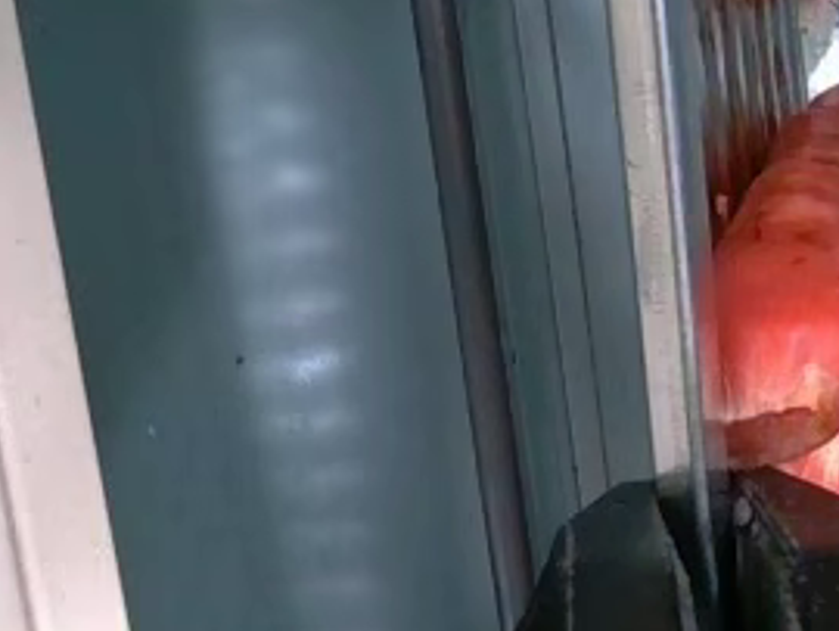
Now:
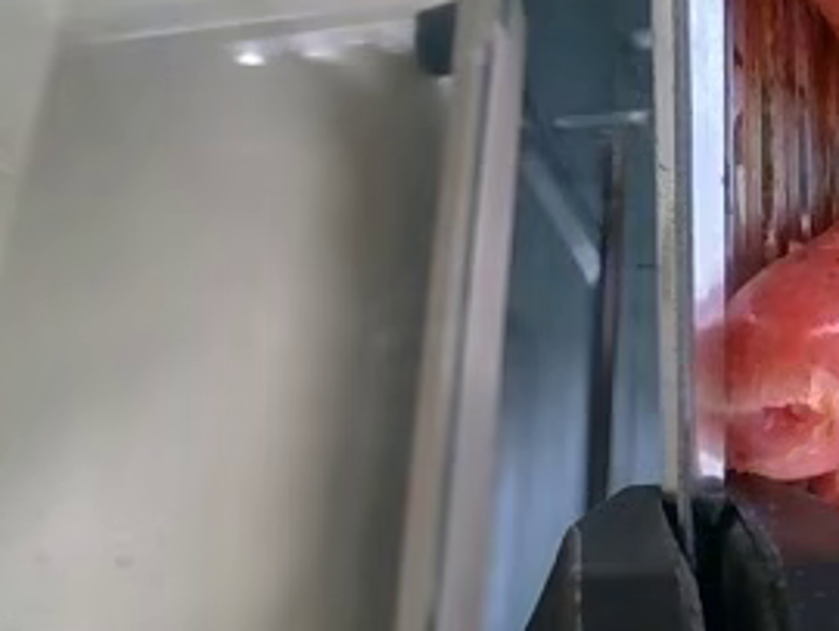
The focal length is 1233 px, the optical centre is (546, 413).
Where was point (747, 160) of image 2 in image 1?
moved
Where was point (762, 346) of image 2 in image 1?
moved
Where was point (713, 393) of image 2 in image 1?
moved
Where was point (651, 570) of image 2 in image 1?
on the gripper
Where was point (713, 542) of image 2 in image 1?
on the gripper
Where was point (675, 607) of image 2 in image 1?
on the gripper
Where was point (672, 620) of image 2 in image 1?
on the gripper
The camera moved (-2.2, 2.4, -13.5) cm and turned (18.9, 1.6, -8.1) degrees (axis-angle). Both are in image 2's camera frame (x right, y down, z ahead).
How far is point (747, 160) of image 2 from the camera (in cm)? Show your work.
Match in image 1: it moved, so can't triangulate
Depth ~ 11.0 cm
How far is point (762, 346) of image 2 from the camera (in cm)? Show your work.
Match in image 1: it moved, so can't triangulate
Depth ~ 9.3 cm
